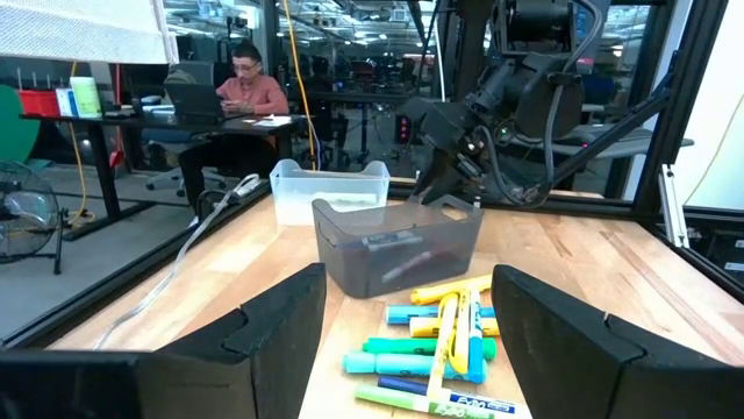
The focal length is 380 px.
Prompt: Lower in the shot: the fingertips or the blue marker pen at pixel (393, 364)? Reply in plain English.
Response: In the shot, the blue marker pen at pixel (393, 364) appears lower than the fingertips.

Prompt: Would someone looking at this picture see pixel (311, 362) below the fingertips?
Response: Yes.

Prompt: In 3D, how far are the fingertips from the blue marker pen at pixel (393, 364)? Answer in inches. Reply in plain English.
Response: 9.1 in, roughly.

